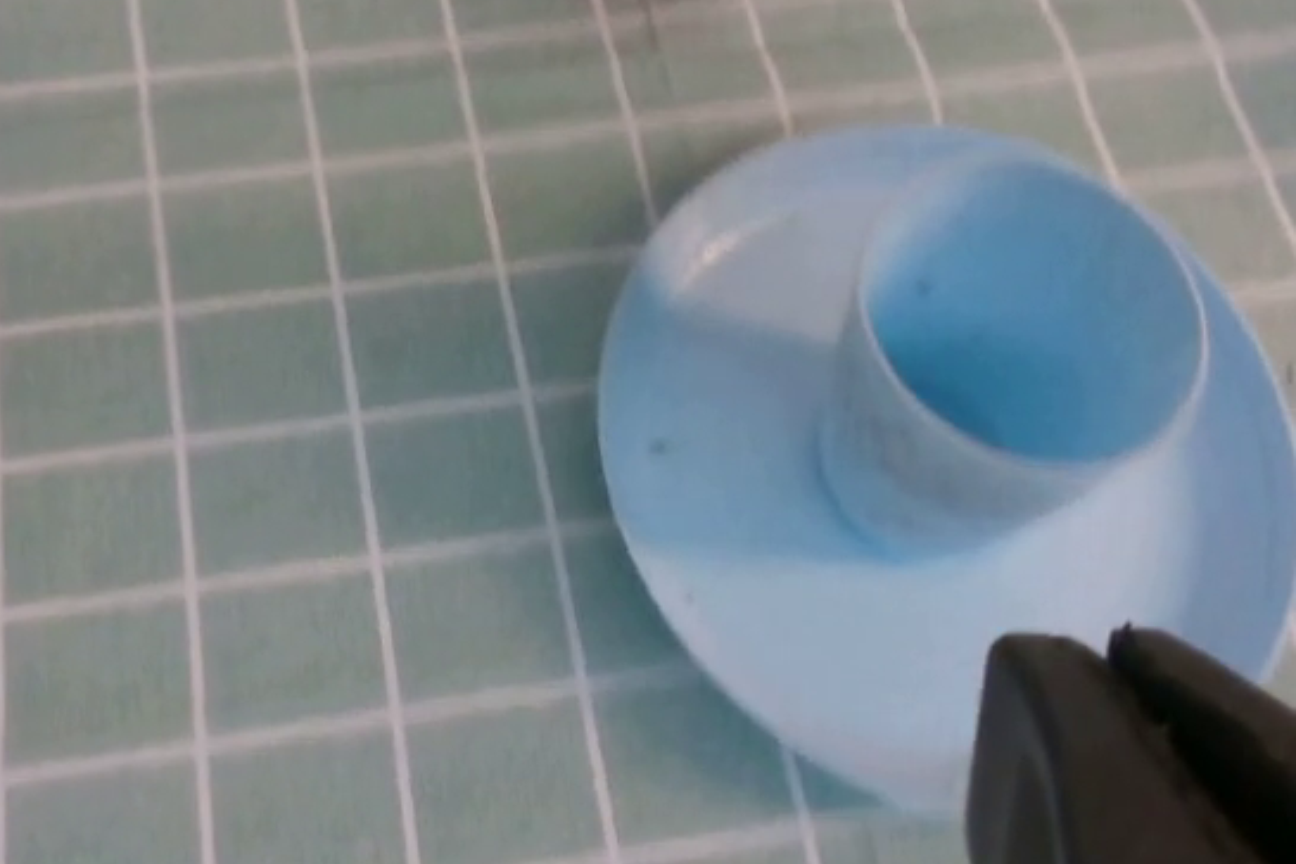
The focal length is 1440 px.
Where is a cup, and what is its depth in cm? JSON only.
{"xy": [1024, 338], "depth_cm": 38.2}
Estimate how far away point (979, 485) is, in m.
0.333
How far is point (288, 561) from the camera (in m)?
0.387
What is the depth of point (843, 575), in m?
0.387
